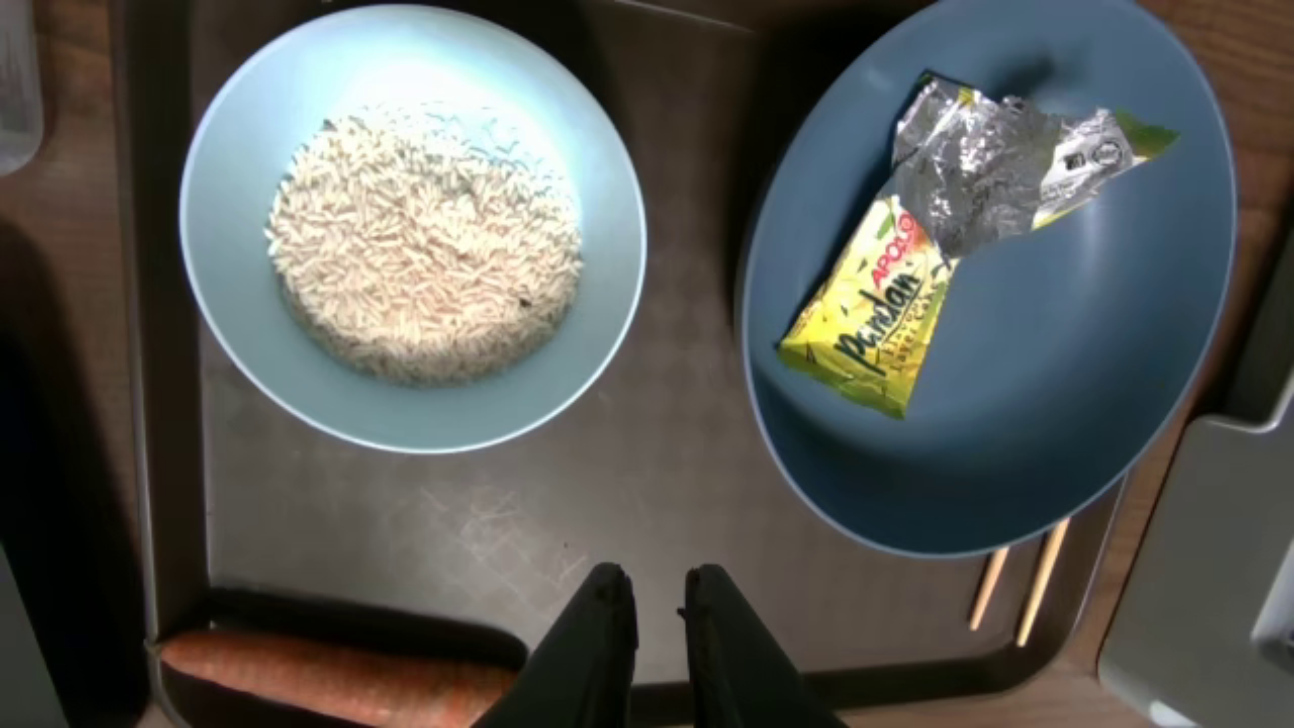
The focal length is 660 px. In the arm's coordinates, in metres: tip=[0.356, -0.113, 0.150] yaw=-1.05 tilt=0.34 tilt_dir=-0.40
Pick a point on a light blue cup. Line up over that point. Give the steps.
Light blue cup: pixel (379, 53)
Where the gripper would land: (543, 377)
Error right in the image ≈ -0.042 m
Error up in the image ≈ 0.094 m
Image right, in the arm's axes = (cos(yaw), sin(yaw)) = (cos(-1.05), sin(-1.05)) = (0.498, -0.867)
Image up, in the arm's axes = (-sin(yaw), cos(yaw)) = (0.867, 0.498)
Move = error right × image right + error up × image up = -0.042 × (0.498, -0.867) + 0.094 × (0.867, 0.498) = (0.061, 0.083) m
New position = tip + move = (0.356, -0.113) + (0.061, 0.083) = (0.417, -0.030) m
Distance to move = √(0.061² + 0.083²) = 0.103 m
Lined up to begin with (within 0.02 m)? 0.103 ≥ 0.02, so no
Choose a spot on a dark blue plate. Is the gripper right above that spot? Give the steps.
Dark blue plate: pixel (1084, 304)
Where the gripper would land: (543, 377)
Error right in the image ≈ 0.232 m
Error up in the image ≈ 0.013 m
Image right, in the arm's axes = (cos(yaw), sin(yaw)) = (cos(-1.05), sin(-1.05)) = (0.498, -0.867)
Image up, in the arm's axes = (-sin(yaw), cos(yaw)) = (0.867, 0.498)
Move = error right × image right + error up × image up = 0.232 × (0.498, -0.867) + 0.013 × (0.867, 0.498) = (0.127, -0.195) m
New position = tip + move = (0.356, -0.113) + (0.127, -0.195) = (0.483, -0.308) m
Distance to move = √(0.127² + (-0.195)²) = 0.233 m
Lined up (within 0.02 m)? 0.233 ≥ 0.02, so no
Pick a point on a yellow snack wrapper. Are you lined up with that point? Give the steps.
Yellow snack wrapper: pixel (856, 342)
Where the gripper would land: (543, 377)
Error right in the image ≈ 0.125 m
Error up in the image ≈ 0.000 m
Image right, in the arm's axes = (cos(yaw), sin(yaw)) = (cos(-1.05), sin(-1.05)) = (0.498, -0.867)
Image up, in the arm's axes = (-sin(yaw), cos(yaw)) = (0.867, 0.498)
Move = error right × image right + error up × image up = 0.125 × (0.498, -0.867) + 0.000 × (0.867, 0.498) = (0.062, -0.108) m
New position = tip + move = (0.356, -0.113) + (0.062, -0.108) = (0.418, -0.221) m
Distance to move = √(0.062² + (-0.108)²) = 0.125 m
Lined up (within 0.02 m)? 0.125 ≥ 0.02, so no
